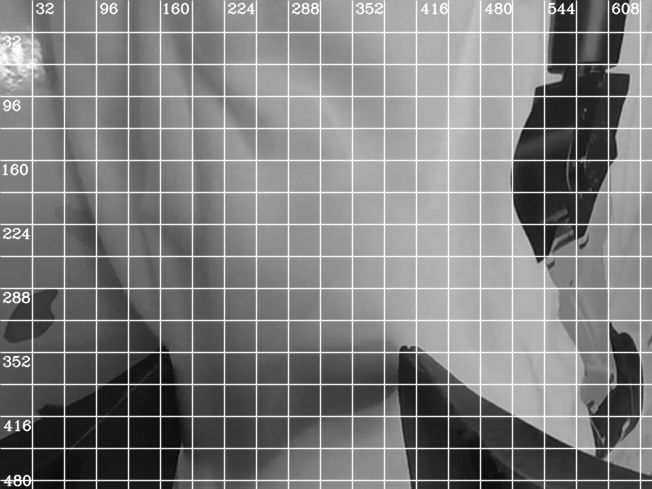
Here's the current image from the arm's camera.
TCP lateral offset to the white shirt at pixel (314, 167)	0.6 centimeters right
